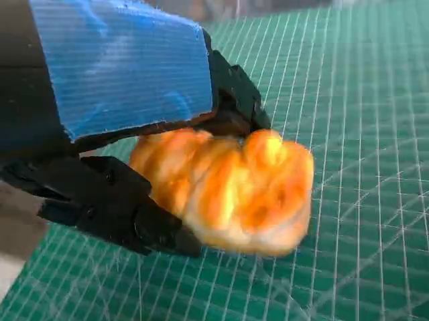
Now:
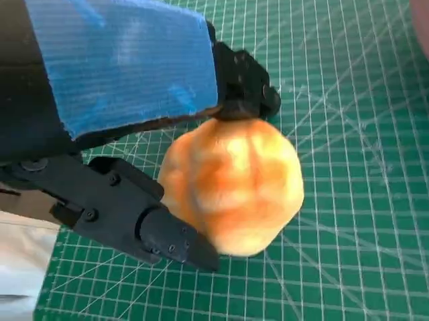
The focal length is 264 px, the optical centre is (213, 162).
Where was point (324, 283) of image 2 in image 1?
out of view
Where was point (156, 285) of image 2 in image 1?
out of view
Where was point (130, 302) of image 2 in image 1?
out of view
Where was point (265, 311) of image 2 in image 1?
out of view
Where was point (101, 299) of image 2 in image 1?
out of view
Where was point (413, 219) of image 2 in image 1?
out of view
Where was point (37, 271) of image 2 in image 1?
out of view
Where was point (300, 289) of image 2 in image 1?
out of view
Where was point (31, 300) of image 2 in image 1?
out of view
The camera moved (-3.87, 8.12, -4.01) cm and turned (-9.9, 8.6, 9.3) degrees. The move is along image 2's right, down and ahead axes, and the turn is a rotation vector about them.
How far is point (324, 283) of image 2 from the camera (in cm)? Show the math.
In image 1: out of view, so can't triangulate
Estimated depth ≈ 13.3 cm
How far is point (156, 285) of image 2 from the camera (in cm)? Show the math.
In image 1: out of view, so can't triangulate
Estimated depth ≈ 15.4 cm
